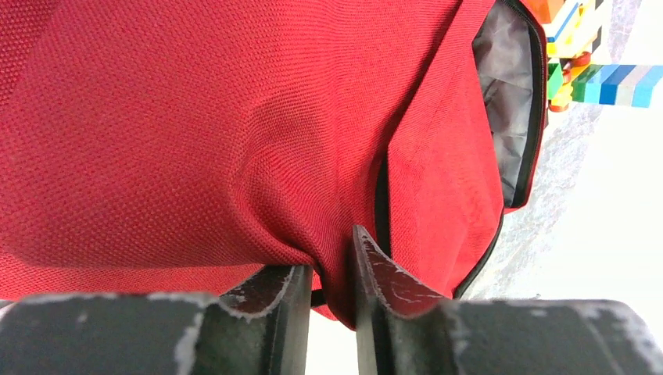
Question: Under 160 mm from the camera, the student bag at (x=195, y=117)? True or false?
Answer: True.

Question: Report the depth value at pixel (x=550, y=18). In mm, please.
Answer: Approximately 405 mm.

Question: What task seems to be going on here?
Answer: A gripper seems to be grasping a red fabric bag to move or open it.

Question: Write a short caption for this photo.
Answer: Gripper pinching red fabric

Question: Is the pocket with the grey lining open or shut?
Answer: Open

